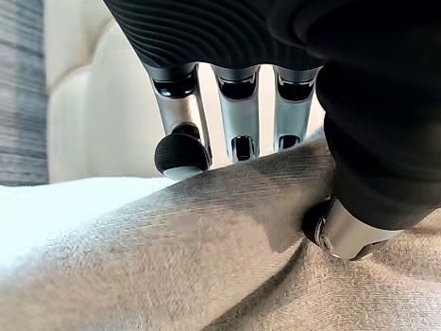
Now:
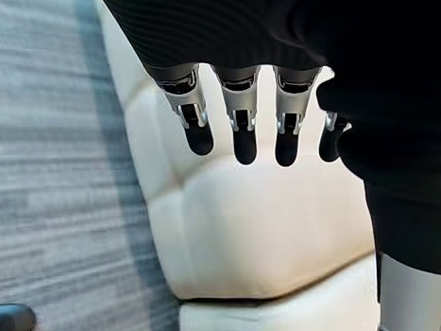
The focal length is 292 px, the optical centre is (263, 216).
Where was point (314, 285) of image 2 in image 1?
hidden
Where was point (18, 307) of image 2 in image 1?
out of view
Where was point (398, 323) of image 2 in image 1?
on the gripper
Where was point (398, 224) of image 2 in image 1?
on the gripper
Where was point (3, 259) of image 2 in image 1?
out of view
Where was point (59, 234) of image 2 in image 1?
out of view
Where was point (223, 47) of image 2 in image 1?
on the gripper
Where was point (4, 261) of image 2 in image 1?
out of view
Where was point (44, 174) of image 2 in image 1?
out of view
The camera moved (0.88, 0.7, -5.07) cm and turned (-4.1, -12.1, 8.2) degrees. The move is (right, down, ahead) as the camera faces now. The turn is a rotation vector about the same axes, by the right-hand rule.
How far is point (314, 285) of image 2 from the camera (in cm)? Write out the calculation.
In image 1: hidden, so can't triangulate
Depth ≈ 39.9 cm
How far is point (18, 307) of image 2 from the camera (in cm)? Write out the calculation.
In image 1: out of view, so can't triangulate
Depth ≈ 47.3 cm
